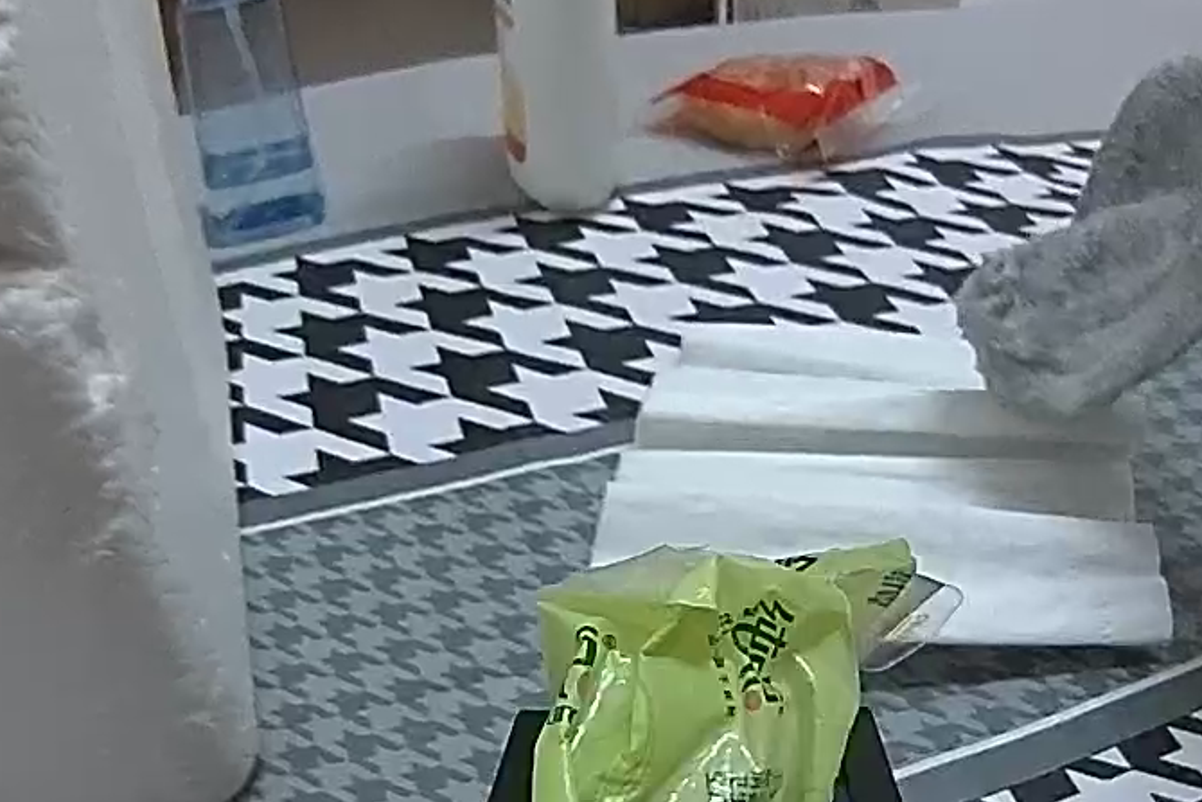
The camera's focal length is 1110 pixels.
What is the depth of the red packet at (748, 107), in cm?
39.4
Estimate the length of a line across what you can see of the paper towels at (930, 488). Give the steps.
True size ≈ 11.3 cm
Opposite edges: (639, 419), (1158, 542)
Size in the image = √((1158 − 639)² + (542 − 419)²) = 533 px
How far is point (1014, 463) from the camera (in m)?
0.227
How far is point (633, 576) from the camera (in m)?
0.104
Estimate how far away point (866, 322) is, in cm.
29.0
